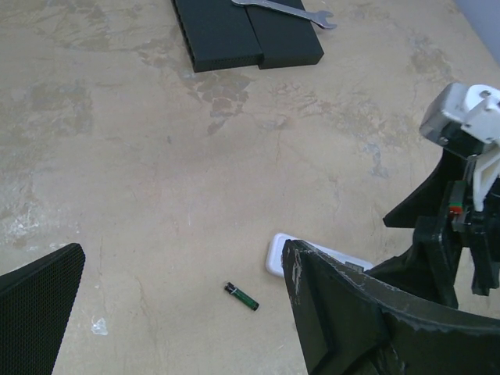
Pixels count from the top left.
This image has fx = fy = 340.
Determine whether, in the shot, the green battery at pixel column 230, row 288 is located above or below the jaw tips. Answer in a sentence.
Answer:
In the shot, the green battery at pixel column 230, row 288 is below the jaw tips.
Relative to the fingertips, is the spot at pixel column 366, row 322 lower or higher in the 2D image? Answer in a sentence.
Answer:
In the 2D image, the spot at pixel column 366, row 322 appears lower than the fingertips.
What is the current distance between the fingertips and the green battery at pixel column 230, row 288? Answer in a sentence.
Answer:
The Euclidean distance from the gripper fingertips to the green battery at pixel column 230, row 288 is 0.249 m.
